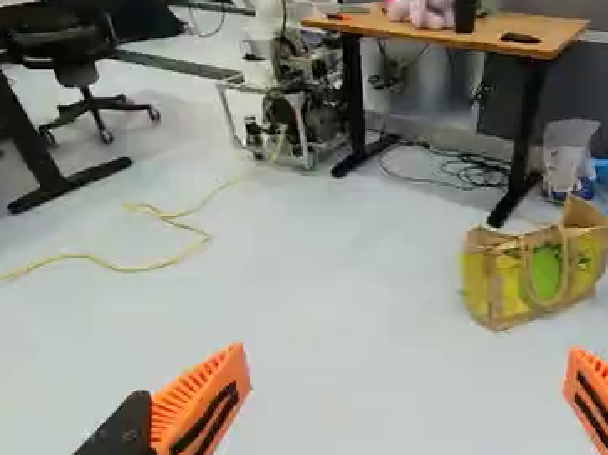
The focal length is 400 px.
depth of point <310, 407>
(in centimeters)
109 cm.
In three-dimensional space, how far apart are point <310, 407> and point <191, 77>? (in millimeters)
3527 mm.
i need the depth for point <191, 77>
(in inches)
157 in.
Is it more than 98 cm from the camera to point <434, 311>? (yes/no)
Yes.
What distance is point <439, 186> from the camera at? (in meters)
1.97 m.
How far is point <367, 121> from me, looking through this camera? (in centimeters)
261 cm.
